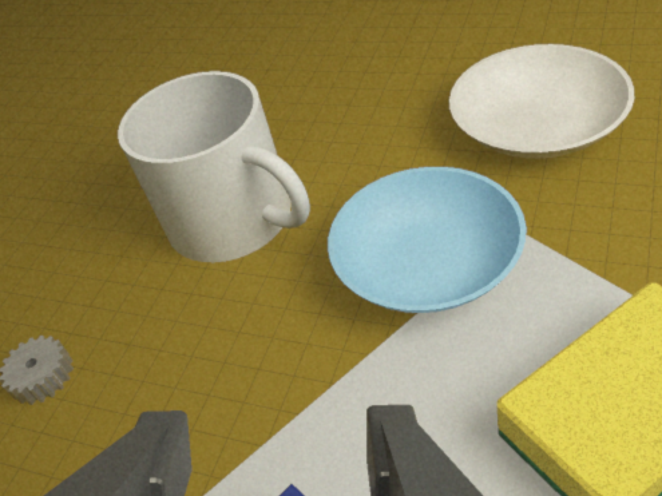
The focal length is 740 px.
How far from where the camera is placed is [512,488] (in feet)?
1.057

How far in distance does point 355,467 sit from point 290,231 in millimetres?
164

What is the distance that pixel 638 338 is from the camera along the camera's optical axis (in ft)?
1.076

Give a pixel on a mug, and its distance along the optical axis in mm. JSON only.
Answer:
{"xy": [218, 181], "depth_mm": 408}

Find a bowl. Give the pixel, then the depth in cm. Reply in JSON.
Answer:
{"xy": [427, 239], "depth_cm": 42.5}

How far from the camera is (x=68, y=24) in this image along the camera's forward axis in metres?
0.712

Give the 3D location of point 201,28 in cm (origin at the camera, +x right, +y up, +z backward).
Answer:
(-11.6, 19.6, -65.5)

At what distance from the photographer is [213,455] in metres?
0.362

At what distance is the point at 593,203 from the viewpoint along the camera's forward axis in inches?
16.78

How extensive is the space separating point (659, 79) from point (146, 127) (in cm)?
33.4

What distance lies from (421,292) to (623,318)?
10.5 centimetres

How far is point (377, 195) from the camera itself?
1.425 feet

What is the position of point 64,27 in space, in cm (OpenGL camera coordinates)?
(-25.8, 21.4, -70.9)

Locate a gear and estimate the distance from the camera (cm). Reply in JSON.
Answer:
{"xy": [36, 369], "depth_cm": 40.3}

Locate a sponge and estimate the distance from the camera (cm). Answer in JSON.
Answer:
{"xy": [629, 407], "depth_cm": 30.7}

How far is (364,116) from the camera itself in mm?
523

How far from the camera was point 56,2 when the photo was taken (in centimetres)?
75.2
